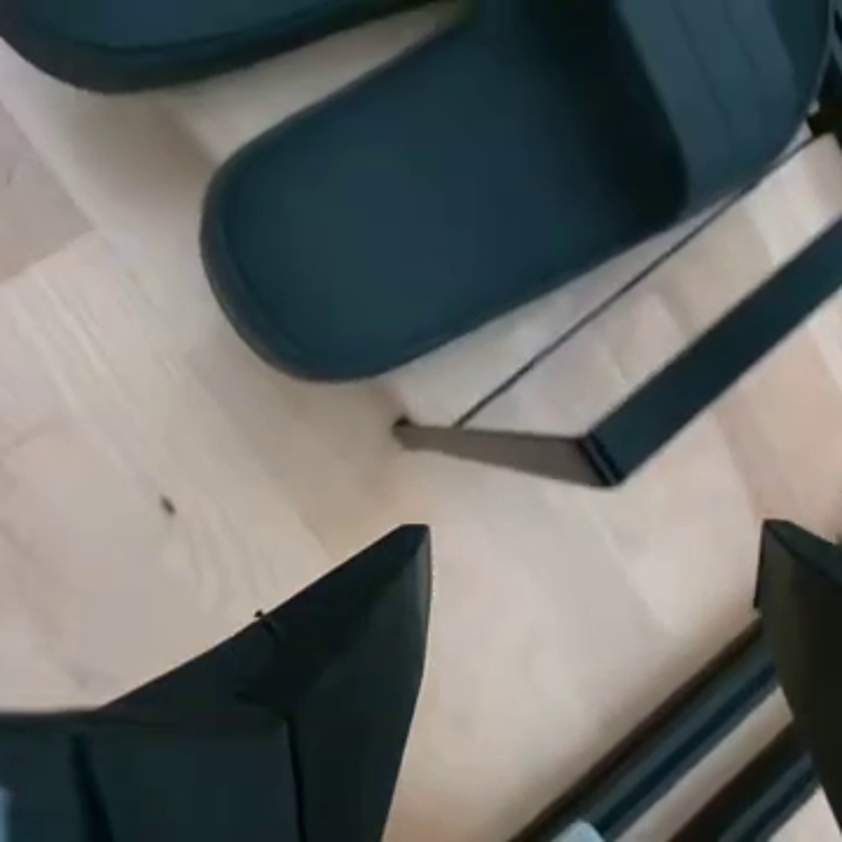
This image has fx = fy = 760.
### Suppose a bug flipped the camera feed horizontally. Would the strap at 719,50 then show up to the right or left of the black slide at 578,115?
left

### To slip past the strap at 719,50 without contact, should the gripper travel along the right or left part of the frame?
left

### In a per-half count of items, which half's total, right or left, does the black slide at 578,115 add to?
right

